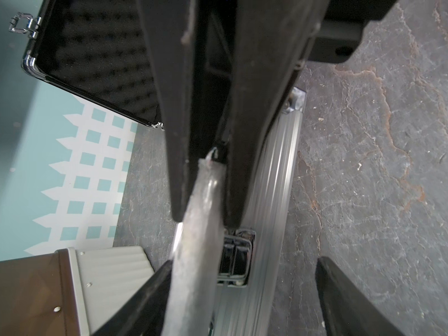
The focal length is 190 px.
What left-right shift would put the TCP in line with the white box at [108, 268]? 240 millimeters to the left.
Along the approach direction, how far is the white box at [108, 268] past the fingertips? 151 millimeters.
